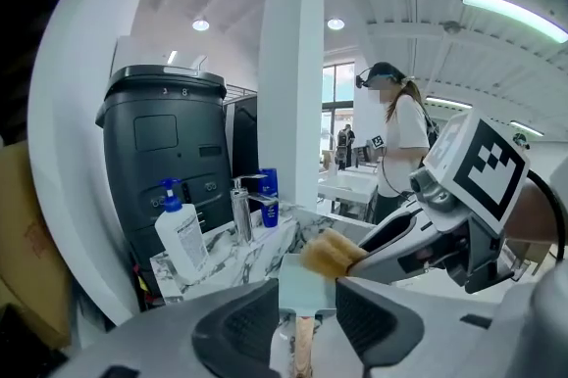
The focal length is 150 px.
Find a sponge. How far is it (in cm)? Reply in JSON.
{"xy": [328, 255], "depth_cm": 15.9}
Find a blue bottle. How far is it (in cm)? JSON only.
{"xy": [267, 183], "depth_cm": 40.3}
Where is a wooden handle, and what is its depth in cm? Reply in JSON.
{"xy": [306, 327], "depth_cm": 24.4}
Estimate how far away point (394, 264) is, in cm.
11.3
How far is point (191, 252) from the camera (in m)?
0.231
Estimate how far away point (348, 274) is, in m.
0.150
